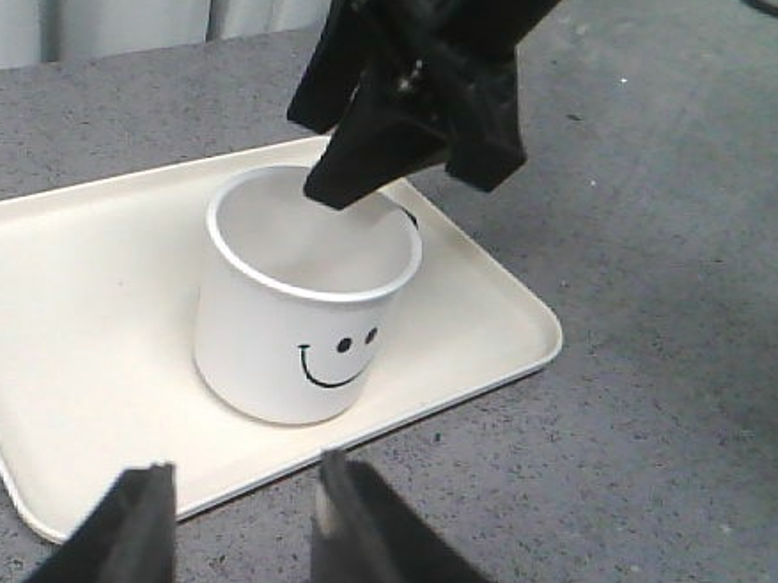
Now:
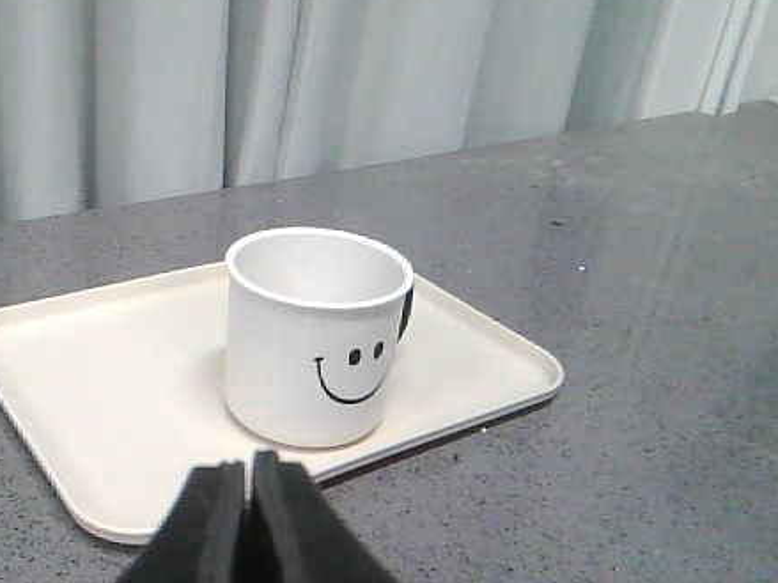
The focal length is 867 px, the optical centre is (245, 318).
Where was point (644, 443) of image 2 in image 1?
[635, 426]
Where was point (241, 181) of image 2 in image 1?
[229, 32]
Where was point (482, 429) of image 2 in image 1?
[469, 403]
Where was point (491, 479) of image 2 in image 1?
[473, 468]
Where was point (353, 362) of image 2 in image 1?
[342, 349]
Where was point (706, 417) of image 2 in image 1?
[703, 394]
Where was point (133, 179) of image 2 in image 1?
[105, 24]
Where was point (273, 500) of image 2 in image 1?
on the gripper
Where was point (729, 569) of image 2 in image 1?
out of view
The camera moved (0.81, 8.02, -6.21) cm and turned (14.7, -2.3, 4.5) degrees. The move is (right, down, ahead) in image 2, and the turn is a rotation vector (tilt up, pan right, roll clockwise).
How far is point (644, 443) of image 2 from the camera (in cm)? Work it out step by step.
Match in image 1: (635, 426)
Lens distortion: small
Without the rotation = (635, 426) rotated by (-14.7, 2.3, -4.5) degrees = (722, 633)
Shift in y = 633 - 443 = 190 px
Pixels from centre = 633 - 318 = 315 px
Depth = (focal length * move down - pixels from centre * move ahead) / shift = (867 * 8.02 - 315 * (-6.21)) / 190 = (6953.34 - (-1956.15)) / 190 = 8909.49 / 190 = 46.9 cm
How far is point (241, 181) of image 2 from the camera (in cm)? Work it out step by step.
Match in image 1: (229, 32)
Lens distortion: small
Without the rotation = (229, 32) rotated by (-14.7, 2.3, -4.5) degrees = (251, 265)
Shift in y = 265 - 181 = 84 px
Pixels from centre = 265 - 318 = -53 px
Depth = (focal length * move down - pixels from centre * move ahead) / shift = (867 * 8.02 - (-53) * (-6.21)) / 84 = (6953.34 - 329.13) / 84 = 6624.21 / 84 = 78.9 cm
